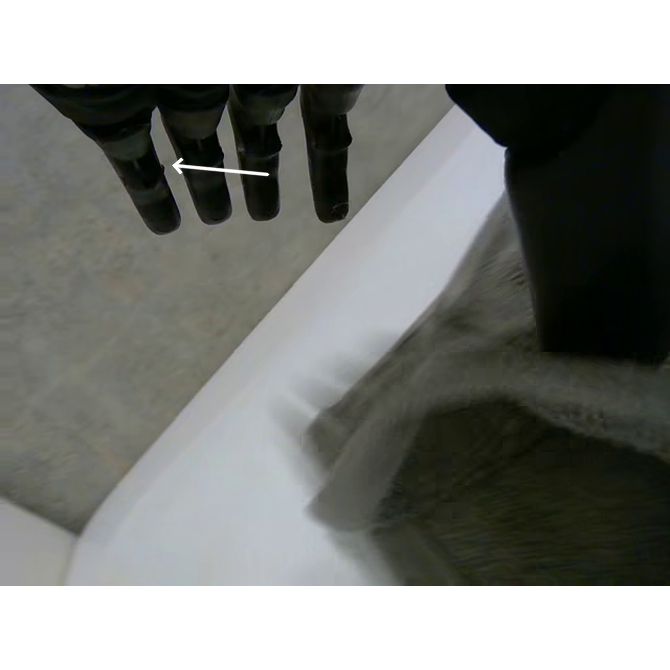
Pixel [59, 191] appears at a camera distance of 444 mm.
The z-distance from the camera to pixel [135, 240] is 480 mm.
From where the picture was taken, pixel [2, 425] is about 449 mm away.
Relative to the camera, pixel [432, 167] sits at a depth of 485 mm.
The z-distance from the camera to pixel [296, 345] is 386 mm.
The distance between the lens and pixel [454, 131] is 533 mm.
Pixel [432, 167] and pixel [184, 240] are 312 mm apart.
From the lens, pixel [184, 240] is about 502 mm away.
